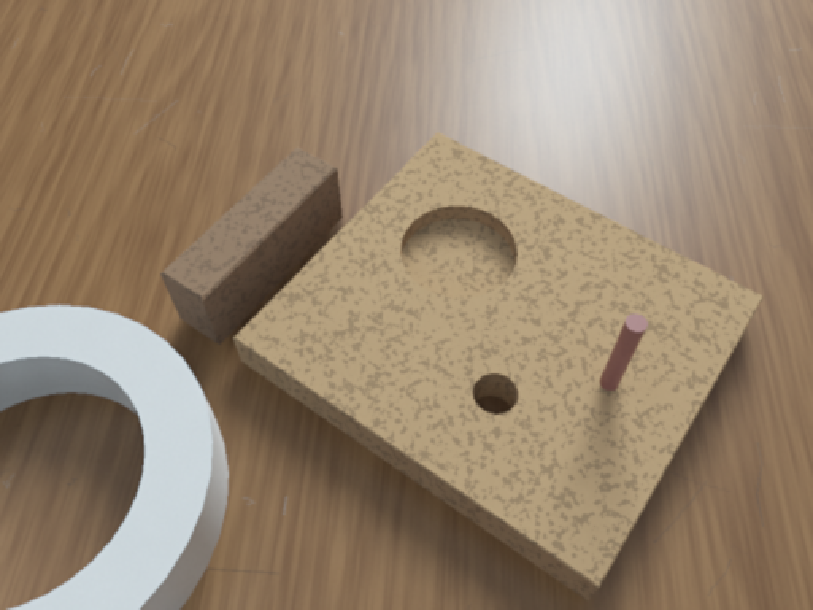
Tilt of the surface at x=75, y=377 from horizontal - 90 degrees
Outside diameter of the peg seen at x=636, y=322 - 0.6 cm
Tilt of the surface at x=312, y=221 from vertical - 0 degrees
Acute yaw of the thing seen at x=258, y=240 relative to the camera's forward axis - 35 degrees
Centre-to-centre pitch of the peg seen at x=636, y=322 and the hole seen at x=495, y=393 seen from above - 3.6 cm
